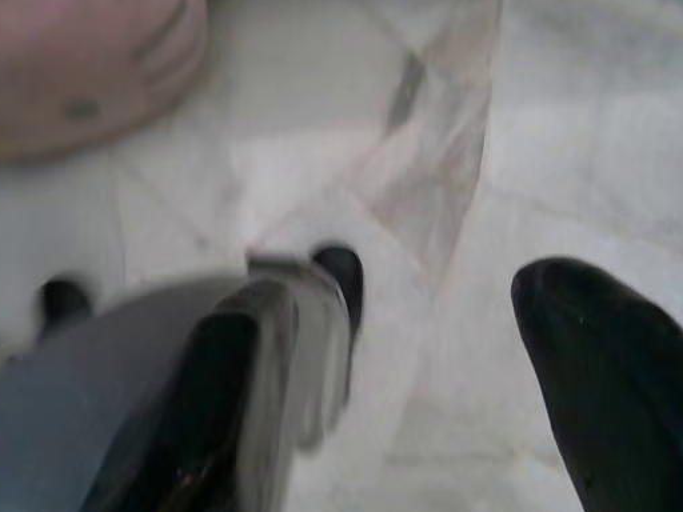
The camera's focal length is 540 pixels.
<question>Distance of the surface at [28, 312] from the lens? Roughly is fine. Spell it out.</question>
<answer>Sixty-three centimetres.</answer>
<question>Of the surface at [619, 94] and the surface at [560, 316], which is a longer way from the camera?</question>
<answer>The surface at [619, 94].</answer>
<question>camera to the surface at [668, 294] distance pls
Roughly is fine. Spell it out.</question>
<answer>Sixty-four centimetres.</answer>
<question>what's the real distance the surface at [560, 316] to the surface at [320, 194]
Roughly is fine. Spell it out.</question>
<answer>Fifty-four centimetres.</answer>
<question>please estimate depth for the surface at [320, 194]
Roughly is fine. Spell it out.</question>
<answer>Sixty-two centimetres.</answer>
